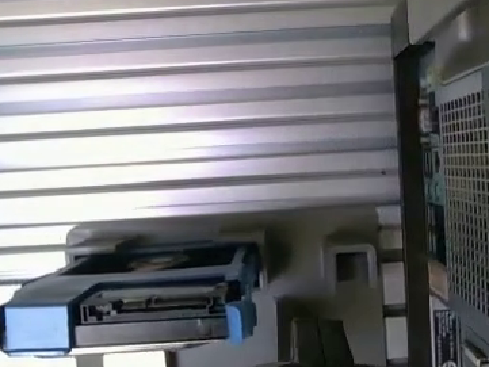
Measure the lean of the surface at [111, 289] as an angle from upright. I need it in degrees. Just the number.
6
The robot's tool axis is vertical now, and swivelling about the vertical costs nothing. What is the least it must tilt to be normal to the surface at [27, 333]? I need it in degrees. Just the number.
2
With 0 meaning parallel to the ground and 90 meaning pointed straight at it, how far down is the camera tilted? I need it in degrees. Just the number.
86
